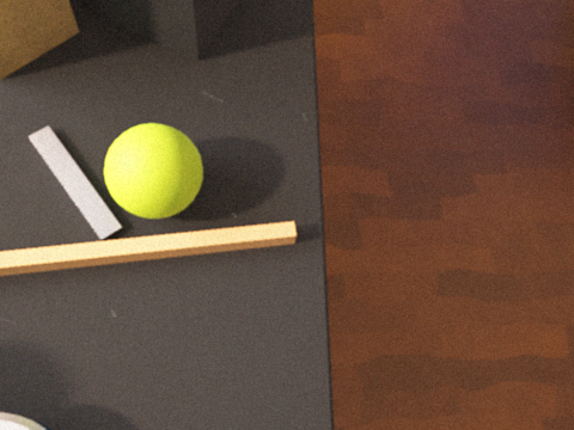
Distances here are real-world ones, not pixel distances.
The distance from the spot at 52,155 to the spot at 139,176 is 8.4 cm.
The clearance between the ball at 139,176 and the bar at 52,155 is 1.1 cm.
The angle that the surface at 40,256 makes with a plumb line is 89°.
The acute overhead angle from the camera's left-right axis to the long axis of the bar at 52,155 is 53°.
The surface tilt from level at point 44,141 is 0°.
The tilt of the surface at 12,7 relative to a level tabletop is 90°.
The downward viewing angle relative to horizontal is 67°.
